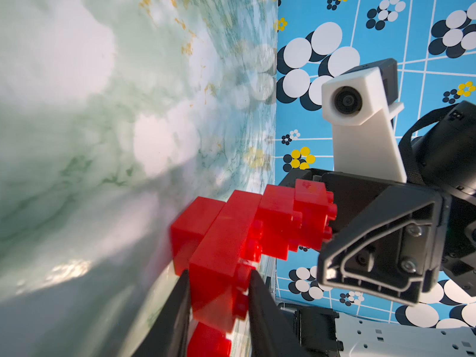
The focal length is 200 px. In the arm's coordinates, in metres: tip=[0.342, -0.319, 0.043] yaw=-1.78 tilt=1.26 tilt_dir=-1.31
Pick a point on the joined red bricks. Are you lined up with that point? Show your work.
Joined red bricks: pixel (233, 234)
Spot straight below the gripper: (165, 270)
Gap right in the image ≈ 0.006 m
Gap up in the image ≈ 0.020 m
Image right, in the arm's axes = (cos(yaw), sin(yaw)) = (cos(-1.78), sin(-1.78)) = (-0.208, -0.978)
Image up, in the arm's axes = (-sin(yaw), cos(yaw)) = (0.978, -0.208)
Move = gap right * image right + gap up * image up = 0.006 * (-0.208, -0.978) + 0.020 * (0.978, -0.208) = (0.018, -0.010) m
Goal = tip + move = (0.342, -0.319) + (0.018, -0.010) = (0.360, -0.329) m
Distance to move = sqrt(0.018^2 + (-0.010)^2) = 0.021 m
Lined up (within 0.02 m)? 0.021 >= 0.02, so no
